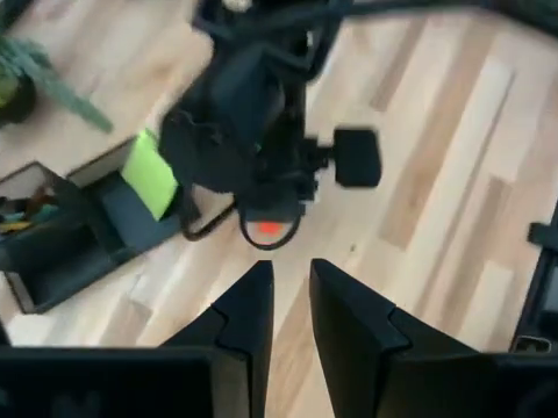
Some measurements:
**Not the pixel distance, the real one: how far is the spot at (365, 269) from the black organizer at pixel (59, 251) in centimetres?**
Roughly 33.5 cm.

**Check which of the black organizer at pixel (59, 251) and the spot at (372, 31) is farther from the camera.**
The farther one is the spot at (372, 31).

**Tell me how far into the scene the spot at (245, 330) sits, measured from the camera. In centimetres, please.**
Somewhere near 6.4 cm.

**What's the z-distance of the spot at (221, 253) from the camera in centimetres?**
The camera is 42.4 cm from the spot at (221, 253).

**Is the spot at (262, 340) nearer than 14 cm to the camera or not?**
Yes

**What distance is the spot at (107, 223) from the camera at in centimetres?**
Maybe 41.6 cm.

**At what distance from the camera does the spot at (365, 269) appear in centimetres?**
Estimated at 43.2 cm.

